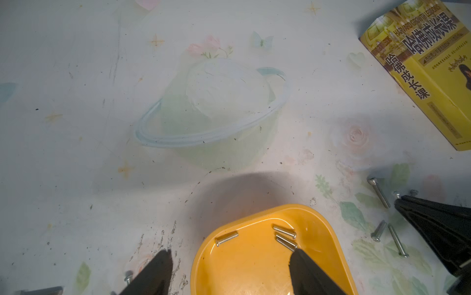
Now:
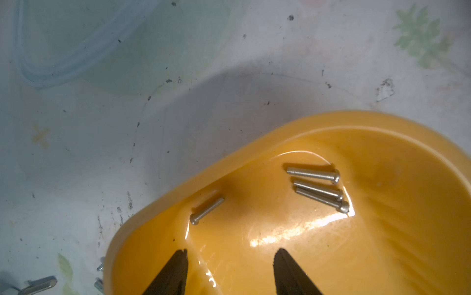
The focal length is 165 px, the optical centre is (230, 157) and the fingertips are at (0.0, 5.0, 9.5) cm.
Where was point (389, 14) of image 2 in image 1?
[313, 174]
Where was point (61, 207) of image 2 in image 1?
[112, 221]
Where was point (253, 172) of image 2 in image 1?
[256, 224]
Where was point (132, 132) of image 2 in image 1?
[193, 186]
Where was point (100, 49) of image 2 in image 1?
[191, 141]
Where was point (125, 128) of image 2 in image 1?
[190, 182]
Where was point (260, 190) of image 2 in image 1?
[258, 236]
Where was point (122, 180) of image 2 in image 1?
[174, 212]
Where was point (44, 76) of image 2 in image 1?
[150, 140]
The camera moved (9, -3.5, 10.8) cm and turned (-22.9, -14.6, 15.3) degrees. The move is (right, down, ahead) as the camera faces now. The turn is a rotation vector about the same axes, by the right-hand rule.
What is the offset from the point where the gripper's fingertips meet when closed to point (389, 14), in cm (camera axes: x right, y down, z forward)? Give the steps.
Same point in image 1: (313, 174)
Lens distortion: small, but non-square pixels can throw off triangulation
Depth by eye ≈ 9.8 cm
Right of the camera ≈ 9.4 cm
Down from the camera ≈ -7.9 cm
From the fingertips = (right, down, depth) − fingertips = (9.4, -7.9, 9.8) − (0.0, 5.0, 9.5) = (9.4, -12.9, 0.3) cm
If I closed now, would that point be between the fingertips? no
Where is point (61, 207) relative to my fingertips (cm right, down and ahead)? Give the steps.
Same point in image 1: (112, 221)
Lens distortion: small
With the camera's turn undone = (112, 221) rotated by (22.9, 14.6, -15.3) degrees = (182, 167)
Shift in x = 182 − 61 = 121 px
Pixels from centre = 182 − 230 = -48 px
Depth = (focal length × move right − pixels from centre × move ahead) / shift = (165 × 9 − (-48) × 10.8) / 121 = (1485 − (-518.4)) / 121 = 2003.4 / 121 = 16.6 cm
Right of the camera ≈ -17.0 cm
Down from the camera ≈ 4.6 cm
From the fingertips = (right, down, depth) − fingertips = (-17.0, 4.6, 16.6) − (0.0, 5.0, 9.5) = (-17.0, -0.4, 7.1) cm
If I closed now, would that point be between the fingertips? no
